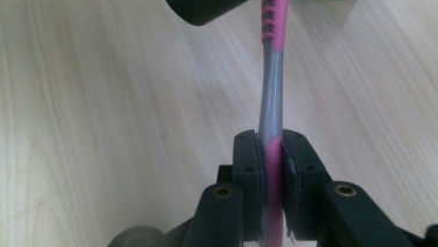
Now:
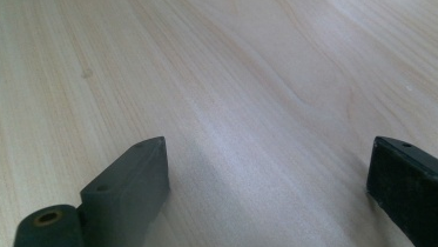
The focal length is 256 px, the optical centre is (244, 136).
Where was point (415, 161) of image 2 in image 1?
on the gripper
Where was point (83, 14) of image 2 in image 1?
[162, 74]
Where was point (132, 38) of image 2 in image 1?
[198, 107]
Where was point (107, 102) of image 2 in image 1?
[177, 164]
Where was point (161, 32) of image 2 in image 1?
[220, 107]
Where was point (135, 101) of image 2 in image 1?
[197, 167]
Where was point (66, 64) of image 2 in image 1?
[148, 121]
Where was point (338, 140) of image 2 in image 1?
hidden
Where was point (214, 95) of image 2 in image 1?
hidden
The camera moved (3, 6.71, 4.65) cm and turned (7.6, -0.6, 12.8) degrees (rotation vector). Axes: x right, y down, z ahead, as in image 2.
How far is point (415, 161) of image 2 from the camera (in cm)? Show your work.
Match in image 1: it moves with the camera, so can't triangulate
Depth by eye ~ 6.6 cm
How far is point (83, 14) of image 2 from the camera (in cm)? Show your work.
Match in image 1: (162, 74)
Lens distortion: small
With the camera's turn undone = (162, 74) rotated by (-7.6, 0.6, -12.8) degrees = (159, 128)
Parallax in y = 128 - 14 = 114 px
Pixels from centre = 128 - 136 = -8 px
Depth = (focal length * move down - pixels from centre * move ahead) / parallax = (256 * 6.71 - (-8) * 4.65) / 114 = (1717.76 - (-37.2)) / 114 = 1754.96 / 114 = 15.4 cm
